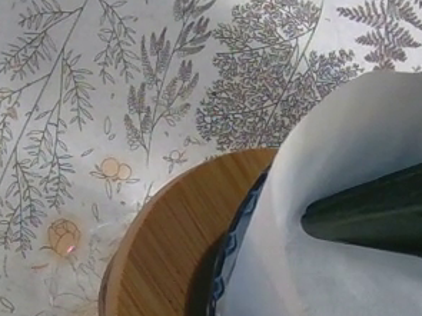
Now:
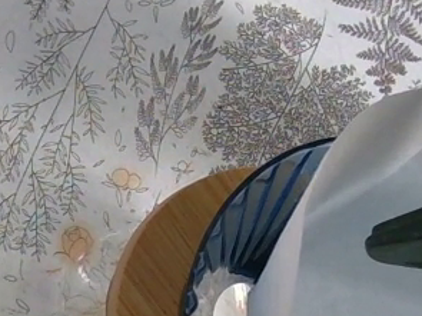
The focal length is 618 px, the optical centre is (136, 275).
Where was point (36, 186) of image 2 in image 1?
[20, 177]
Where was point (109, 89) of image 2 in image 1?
[97, 74]
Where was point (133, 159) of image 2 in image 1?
[123, 148]
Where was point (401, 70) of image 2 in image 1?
[401, 56]
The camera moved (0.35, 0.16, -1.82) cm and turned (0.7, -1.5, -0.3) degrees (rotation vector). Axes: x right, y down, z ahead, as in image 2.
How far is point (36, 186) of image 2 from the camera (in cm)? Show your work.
Same point in image 1: (20, 177)
Lens distortion: small
Without the rotation = (20, 177) rotated by (-0.7, 1.5, 0.3) degrees = (37, 185)
Disparity in x = 37 - 36 = 1 px, too small to triangulate
Depth ~ 32.8 cm
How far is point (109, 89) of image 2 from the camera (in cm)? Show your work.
Same point in image 1: (97, 74)
Lens distortion: small
Without the rotation = (97, 74) rotated by (-0.7, 1.5, 0.3) degrees = (114, 82)
Disparity in y = 82 - 89 = -7 px, too small to triangulate
Depth ~ 34.0 cm
